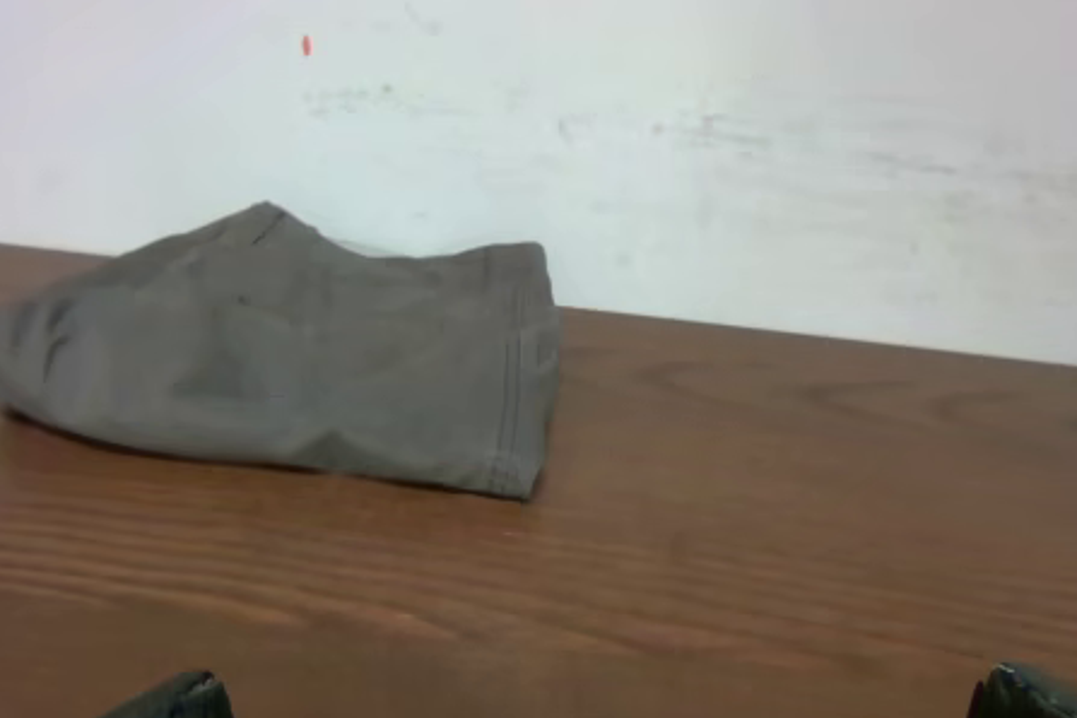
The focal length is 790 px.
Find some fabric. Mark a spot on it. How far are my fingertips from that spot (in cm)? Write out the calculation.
Where the fingertips would meet: pixel (595, 710), depth ≈ 9.5 cm
Fabric: pixel (251, 345), depth ≈ 43.0 cm
Ahead = object depth − fingertip depth = 43.0 − 9.5 = 33.5 cm
Right of the fingertips ≈ -19.3 cm
Down from the fingertips ≈ -8.2 cm
Total distance = √(ahead² + right² + down²) = √(33.5² + (-19.3)² + (-8.2)²) = 39.5 cm
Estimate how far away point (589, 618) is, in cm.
33.4
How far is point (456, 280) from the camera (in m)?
0.518
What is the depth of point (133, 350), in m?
0.381
